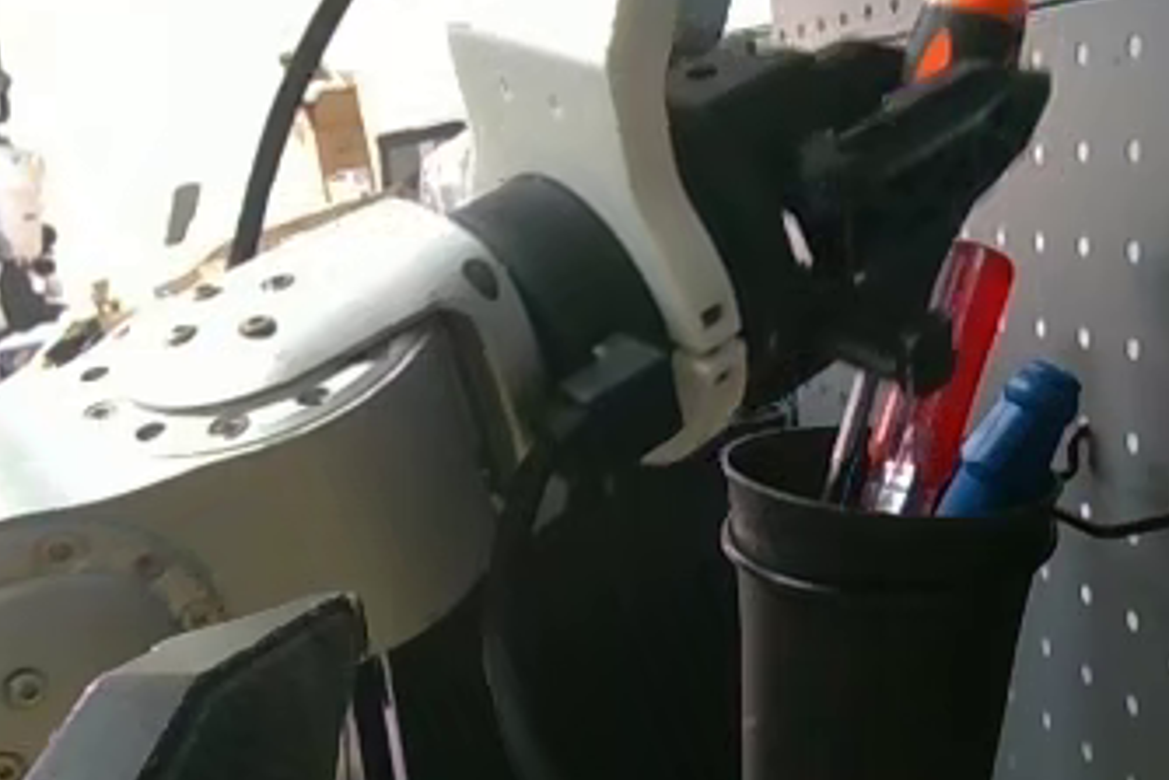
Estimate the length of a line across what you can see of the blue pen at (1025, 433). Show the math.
Physical size ≈ 3.8 cm
Endpoints: (990, 517), (1055, 365)
Apparent size = √((1055 - 990)² + (517 - 365)²) = 165 px
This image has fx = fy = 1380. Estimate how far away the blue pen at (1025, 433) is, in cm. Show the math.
Distance = focal length × physical size / apparent size = 1380 × 3.8 / 165 = 31.8 cm
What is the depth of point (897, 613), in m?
0.307
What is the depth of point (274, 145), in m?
0.250
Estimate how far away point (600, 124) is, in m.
0.208
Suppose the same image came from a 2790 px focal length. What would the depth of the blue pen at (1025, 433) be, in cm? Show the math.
Distance = focal length × physical size / apparent size = 2790 × 3.8 / 165 = 64.3 cm
